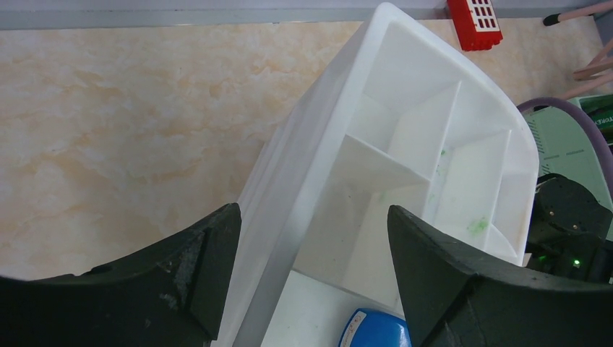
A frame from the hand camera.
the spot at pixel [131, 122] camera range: 13.8 inches
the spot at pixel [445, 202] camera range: 8.5 inches
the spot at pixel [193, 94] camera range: 14.9 inches
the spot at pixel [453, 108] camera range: 7.7 inches
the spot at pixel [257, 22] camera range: 16.7 inches
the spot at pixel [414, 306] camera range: 4.3 inches
